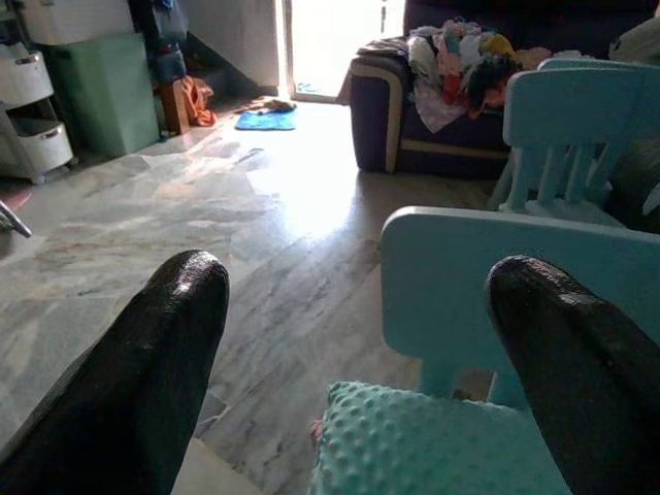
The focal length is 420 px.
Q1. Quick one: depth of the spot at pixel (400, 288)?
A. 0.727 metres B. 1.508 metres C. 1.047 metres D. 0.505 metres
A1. D

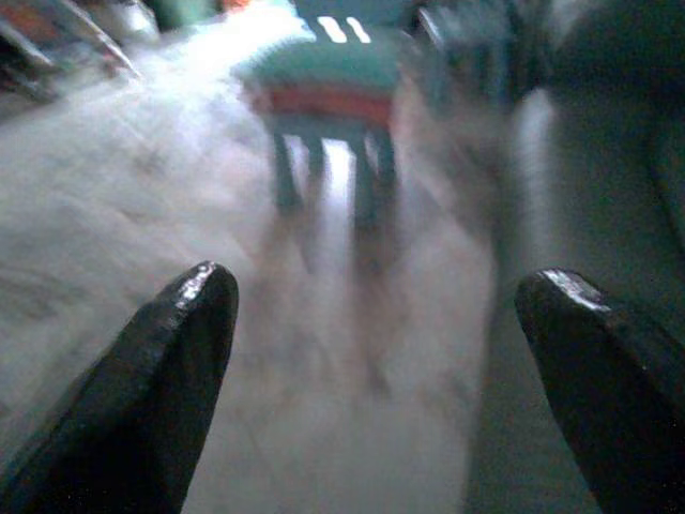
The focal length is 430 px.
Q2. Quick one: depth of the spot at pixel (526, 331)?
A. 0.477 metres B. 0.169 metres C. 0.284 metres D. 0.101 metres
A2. D

